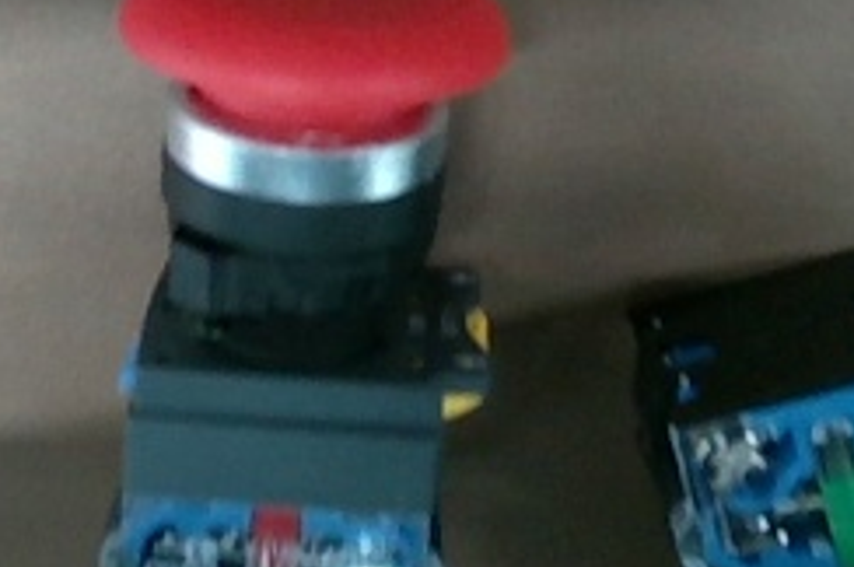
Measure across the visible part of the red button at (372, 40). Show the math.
Actual span ≈ 3.7 cm
Edge pixels: (127, 40), (509, 40)
Span in pixels = 509 − 127 = 382 px
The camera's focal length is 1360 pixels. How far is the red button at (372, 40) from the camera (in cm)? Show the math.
Distance = focal length × actual span / span in pixels = 1360 × 3.7 / 382 = 13.2 cm
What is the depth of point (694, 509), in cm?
14.5
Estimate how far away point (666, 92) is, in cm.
15.7
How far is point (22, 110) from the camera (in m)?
0.16
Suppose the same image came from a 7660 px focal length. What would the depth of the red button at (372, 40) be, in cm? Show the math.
Distance = focal length × actual span / span in pixels = 7660 × 3.7 / 382 = 74.2 cm
